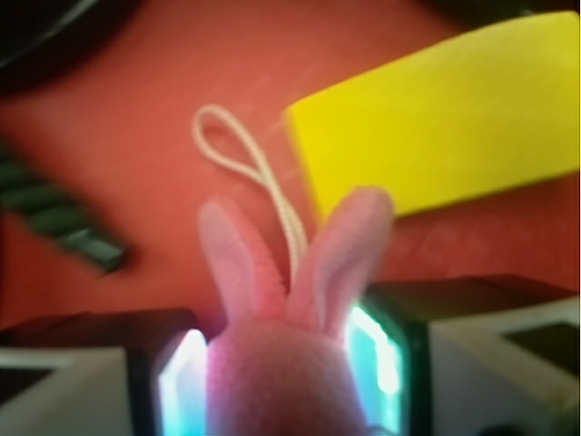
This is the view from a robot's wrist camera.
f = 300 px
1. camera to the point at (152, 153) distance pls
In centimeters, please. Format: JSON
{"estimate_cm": 7.0}
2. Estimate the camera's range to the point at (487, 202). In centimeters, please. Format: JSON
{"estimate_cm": 7.1}
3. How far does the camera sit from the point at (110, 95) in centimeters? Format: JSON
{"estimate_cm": 7.0}
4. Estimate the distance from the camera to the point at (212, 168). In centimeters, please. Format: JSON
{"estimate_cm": 7.0}
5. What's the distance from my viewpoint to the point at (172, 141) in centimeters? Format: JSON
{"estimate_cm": 7.0}
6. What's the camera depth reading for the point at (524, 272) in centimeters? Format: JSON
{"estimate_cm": 7.1}
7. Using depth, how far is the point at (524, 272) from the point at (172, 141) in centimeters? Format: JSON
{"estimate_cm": 9.3}
